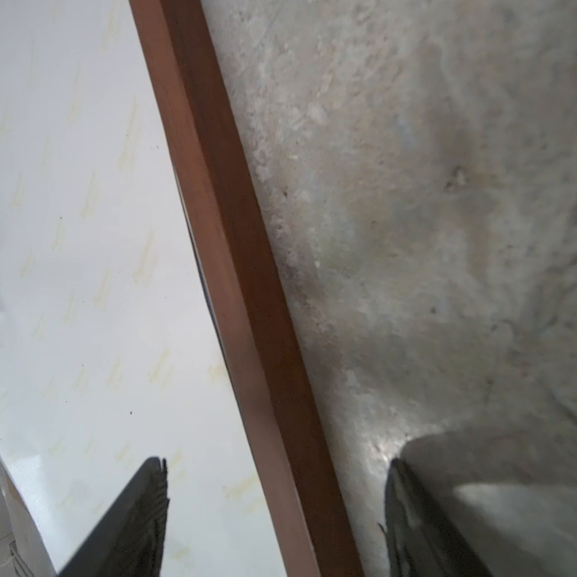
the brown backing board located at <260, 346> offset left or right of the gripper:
left by 0.5 cm
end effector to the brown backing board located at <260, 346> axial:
2.3 cm
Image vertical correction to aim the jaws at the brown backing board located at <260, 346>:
up
